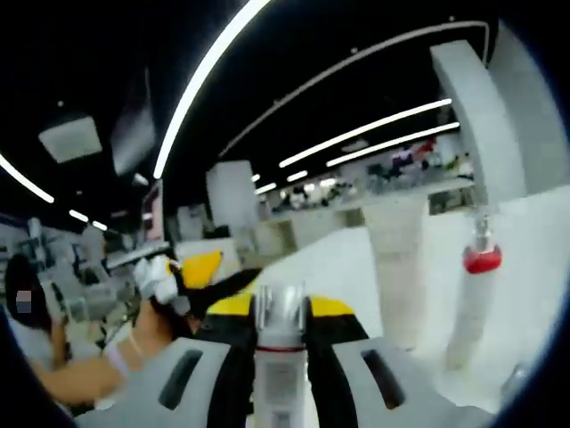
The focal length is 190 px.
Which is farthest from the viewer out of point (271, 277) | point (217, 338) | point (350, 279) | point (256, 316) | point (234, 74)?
point (234, 74)

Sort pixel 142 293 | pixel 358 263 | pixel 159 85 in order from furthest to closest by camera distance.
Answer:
pixel 159 85 > pixel 358 263 > pixel 142 293

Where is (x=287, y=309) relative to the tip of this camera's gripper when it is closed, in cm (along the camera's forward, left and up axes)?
(-3.2, 0.9, 0.2)

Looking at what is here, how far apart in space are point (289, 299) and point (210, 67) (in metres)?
2.201

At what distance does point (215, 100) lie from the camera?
8.089ft

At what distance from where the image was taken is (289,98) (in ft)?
8.679

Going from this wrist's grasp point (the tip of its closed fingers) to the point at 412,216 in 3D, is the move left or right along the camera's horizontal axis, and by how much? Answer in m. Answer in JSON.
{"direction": "right", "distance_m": 0.088}

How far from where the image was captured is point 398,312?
13.1 cm

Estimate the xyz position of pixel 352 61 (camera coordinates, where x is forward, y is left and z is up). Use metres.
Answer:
(1.784, -0.923, 2.015)

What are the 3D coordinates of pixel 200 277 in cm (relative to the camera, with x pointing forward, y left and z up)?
(17.5, 8.4, -6.6)

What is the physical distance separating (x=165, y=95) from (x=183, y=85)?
32.3 centimetres

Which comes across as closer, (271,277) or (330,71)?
(271,277)

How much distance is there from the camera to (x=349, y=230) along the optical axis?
0.969 metres

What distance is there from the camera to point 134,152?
1.935 ft

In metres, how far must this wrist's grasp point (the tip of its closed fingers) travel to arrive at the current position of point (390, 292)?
0.086

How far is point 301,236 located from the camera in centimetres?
311.0

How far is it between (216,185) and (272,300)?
4.566m

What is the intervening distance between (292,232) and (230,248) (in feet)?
4.681

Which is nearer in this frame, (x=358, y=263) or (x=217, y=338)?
(x=217, y=338)

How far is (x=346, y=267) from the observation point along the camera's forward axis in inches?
19.48

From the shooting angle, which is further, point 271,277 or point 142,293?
point 271,277

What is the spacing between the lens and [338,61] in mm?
1851

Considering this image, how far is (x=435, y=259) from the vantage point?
33.5 centimetres

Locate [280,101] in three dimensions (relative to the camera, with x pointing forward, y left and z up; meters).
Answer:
(2.706, 0.042, 1.838)

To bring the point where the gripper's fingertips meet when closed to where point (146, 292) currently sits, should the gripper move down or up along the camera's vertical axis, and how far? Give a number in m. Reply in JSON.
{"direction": "down", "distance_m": 0.052}

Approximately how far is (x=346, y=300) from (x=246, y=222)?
4150 millimetres

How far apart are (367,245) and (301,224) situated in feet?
8.038
